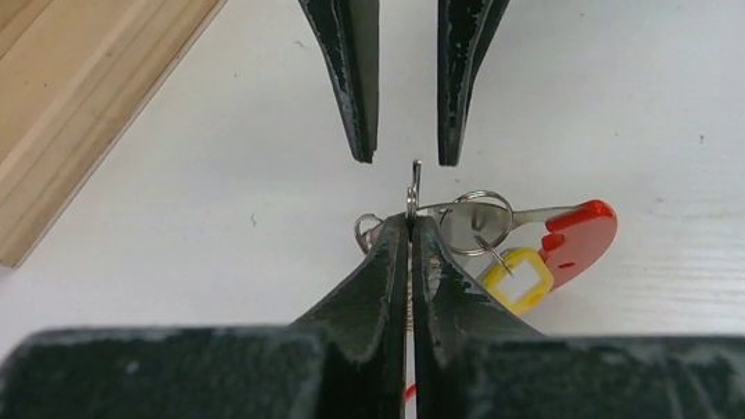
### Right or left: which direction should I push the yellow-tagged key @ <519, 290> to widen its gap from the photo's centre line?
A) right
B) left
A)

### Would a gripper entering from the right border of the photo reach the yellow-tagged key @ <519, 290> sooner than one entering from the left border?
A) no
B) yes
B)

